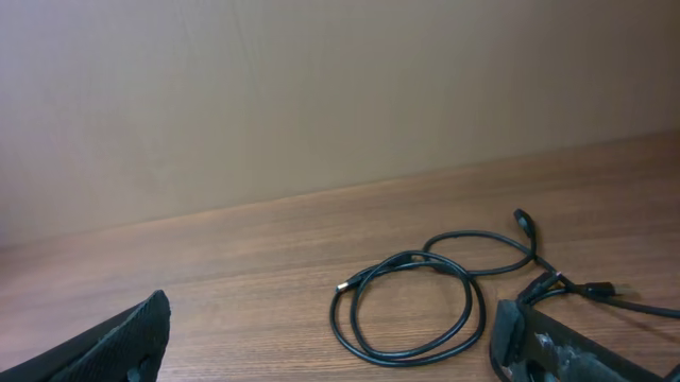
Question: Compute the depth of the round coil at pixel (409, 356) in camera coordinates.
Answer: 0.290 meters

Question: Gripper-to-round coil at pixel (409, 356) alignment offset, please.
Answer: 0.061 meters right / 0.178 meters down

